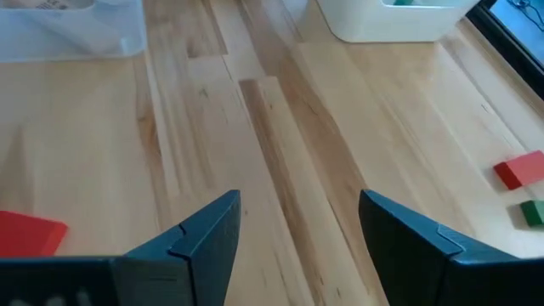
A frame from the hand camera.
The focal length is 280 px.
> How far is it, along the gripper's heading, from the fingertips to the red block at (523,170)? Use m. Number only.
0.173
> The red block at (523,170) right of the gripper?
yes
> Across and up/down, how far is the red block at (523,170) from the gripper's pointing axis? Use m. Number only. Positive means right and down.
0.252, 0.065
